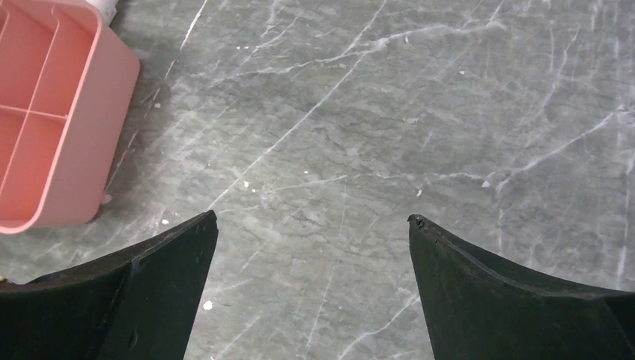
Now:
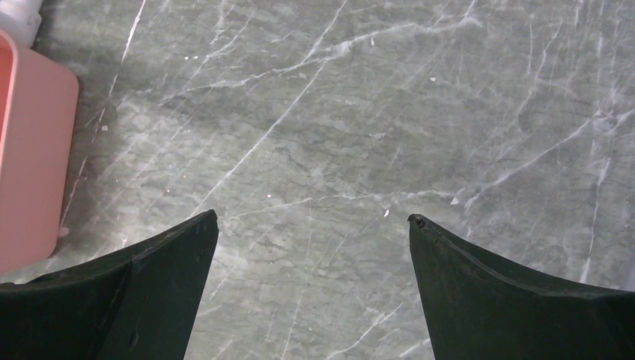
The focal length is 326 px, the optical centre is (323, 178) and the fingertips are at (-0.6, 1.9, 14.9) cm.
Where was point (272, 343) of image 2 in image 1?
[300, 320]
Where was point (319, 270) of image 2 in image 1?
[351, 246]
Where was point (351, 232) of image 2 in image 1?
[384, 209]
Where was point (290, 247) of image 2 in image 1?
[324, 222]
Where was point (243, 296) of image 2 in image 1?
[274, 270]
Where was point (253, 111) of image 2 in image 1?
[295, 95]
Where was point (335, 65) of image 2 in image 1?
[372, 58]
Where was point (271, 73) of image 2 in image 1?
[314, 62]
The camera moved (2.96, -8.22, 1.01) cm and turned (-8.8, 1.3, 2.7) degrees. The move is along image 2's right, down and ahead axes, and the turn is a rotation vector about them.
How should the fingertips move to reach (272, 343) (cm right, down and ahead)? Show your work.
Match in image 1: (300, 320)
Lens distortion: small
With the camera's turn undone = (300, 320) rotated by (8.8, -1.3, -2.7) degrees = (299, 265)
Parallax in y = 265 - 343 = -78 px
Pixels from centre = 265 - 178 = 87 px
Depth = (focal length * move down - pixels from centre * move ahead) / parallax = (326 * (-8.22) - 87 * 1.01) / (-78) = (-2679.72 - 87.87) / (-78) = -2767.59 / (-78) = 35.5 cm
Right of the camera = (x - centre x) * depth / focal length = (272 - 323) * 35.5 / 326 = -5.6 cm
Down from the camera = (y - centre y) * depth / focal length = (343 - 178) * 35.5 / 326 = 18.0 cm
From the fingertips = (right, down, depth) - fingertips = (-5.6, 18.0, 35.5) - (-0.6, 1.9, 14.9) = (-5.0, 16.1, 20.6) cm
Would closing now pinch that exact spot? no
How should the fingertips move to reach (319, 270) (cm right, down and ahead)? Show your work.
Match in image 1: (351, 246)
Lens distortion: small
With the camera's turn undone = (351, 246) rotated by (8.8, -1.3, -2.7) degrees = (345, 194)
Parallax in y = 194 - 270 = -76 px
Pixels from centre = 194 - 178 = 16 px
Depth = (focal length * move down - pixels from centre * move ahead) / parallax = (326 * (-8.22) - 16 * 1.01) / (-76) = (-2679.72 - 16.16) / (-76) = -2695.88 / (-76) = 35.5 cm
Right of the camera = (x - centre x) * depth / focal length = (319 - 323) * 35.5 / 326 = -0.4 cm
Down from the camera = (y - centre y) * depth / focal length = (270 - 178) * 35.5 / 326 = 10.0 cm
From the fingertips = (right, down, depth) - fingertips = (-0.4, 10.0, 35.5) - (-0.6, 1.9, 14.9) = (0.2, 8.1, 20.6) cm
Would closing now pinch that exact spot? no
